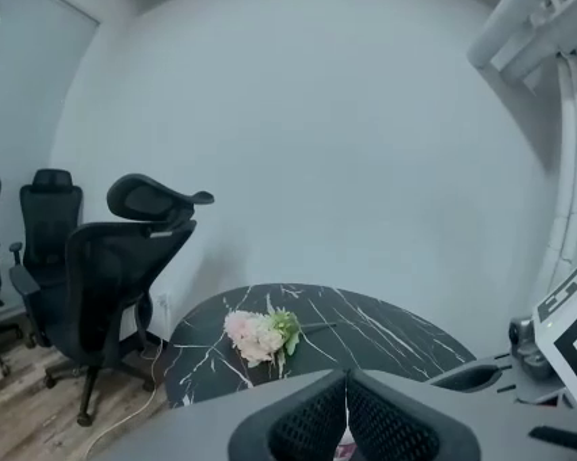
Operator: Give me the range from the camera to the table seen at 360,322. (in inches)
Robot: Roughly 22.3 inches
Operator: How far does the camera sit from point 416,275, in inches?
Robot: Roughly 30.4 inches
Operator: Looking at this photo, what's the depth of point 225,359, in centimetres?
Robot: Roughly 34.2 centimetres
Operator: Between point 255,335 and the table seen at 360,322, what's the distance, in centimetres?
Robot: Roughly 37.1 centimetres
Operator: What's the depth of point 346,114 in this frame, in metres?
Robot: Roughly 0.876 metres
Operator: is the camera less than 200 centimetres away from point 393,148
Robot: Yes
